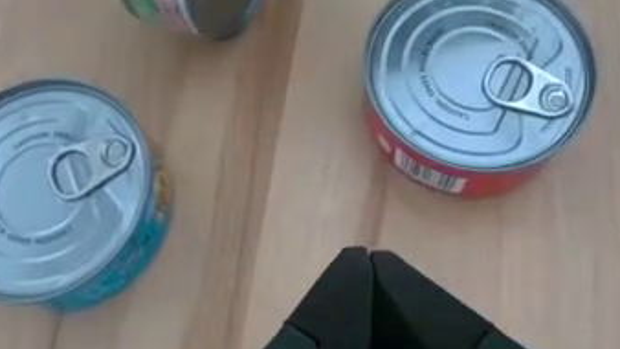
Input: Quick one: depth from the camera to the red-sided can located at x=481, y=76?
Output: about 222 mm
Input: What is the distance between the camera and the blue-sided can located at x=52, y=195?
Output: about 217 mm
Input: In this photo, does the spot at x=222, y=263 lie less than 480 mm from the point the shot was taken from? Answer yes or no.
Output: yes
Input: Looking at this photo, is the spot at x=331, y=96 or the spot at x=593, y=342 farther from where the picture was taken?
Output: the spot at x=331, y=96
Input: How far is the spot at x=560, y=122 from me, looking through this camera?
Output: about 211 mm
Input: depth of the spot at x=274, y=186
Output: about 244 mm
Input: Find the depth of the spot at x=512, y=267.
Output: about 226 mm
